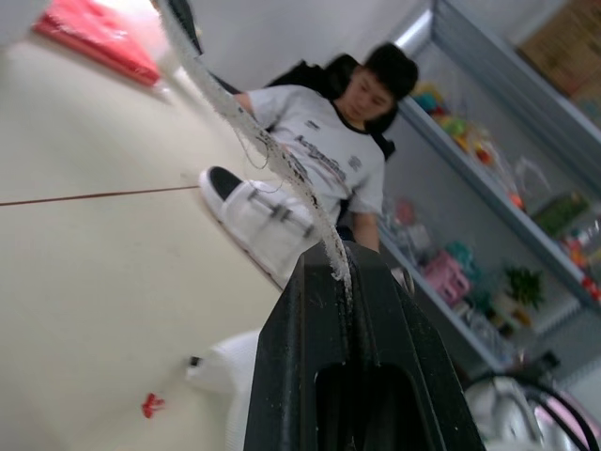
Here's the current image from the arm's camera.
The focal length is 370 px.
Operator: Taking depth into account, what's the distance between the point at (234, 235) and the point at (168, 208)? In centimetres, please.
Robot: 7.2 cm
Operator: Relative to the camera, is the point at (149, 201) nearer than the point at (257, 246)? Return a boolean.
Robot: true
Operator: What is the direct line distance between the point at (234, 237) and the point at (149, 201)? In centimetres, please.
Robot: 9.2 cm
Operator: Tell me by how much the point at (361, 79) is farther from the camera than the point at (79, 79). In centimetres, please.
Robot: 77.2 cm
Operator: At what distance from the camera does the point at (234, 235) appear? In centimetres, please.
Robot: 36.6 cm
